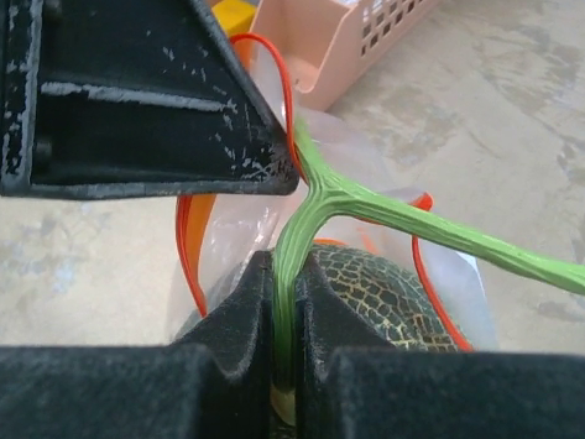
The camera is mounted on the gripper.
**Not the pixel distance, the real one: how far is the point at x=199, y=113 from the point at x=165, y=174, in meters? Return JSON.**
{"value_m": 0.018}

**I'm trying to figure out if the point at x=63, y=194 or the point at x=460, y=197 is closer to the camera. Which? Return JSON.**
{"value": "point at x=63, y=194"}

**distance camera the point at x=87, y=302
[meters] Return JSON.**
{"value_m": 0.380}

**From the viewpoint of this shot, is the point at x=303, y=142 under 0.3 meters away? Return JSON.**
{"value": true}

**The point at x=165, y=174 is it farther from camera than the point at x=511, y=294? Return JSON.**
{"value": false}

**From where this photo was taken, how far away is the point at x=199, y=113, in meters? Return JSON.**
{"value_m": 0.125}

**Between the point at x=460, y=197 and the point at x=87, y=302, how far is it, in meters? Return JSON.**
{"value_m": 0.312}

